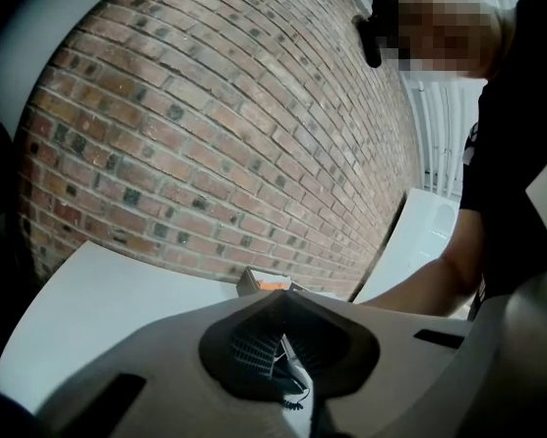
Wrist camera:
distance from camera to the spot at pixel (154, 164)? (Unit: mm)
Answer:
About 307 mm.
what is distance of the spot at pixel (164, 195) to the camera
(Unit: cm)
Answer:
About 34.3 cm.
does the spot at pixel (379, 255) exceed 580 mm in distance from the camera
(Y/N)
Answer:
Y.
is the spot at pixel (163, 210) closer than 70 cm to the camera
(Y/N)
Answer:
Y.
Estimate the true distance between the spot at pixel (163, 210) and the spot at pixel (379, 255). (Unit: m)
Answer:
About 1.815 m.
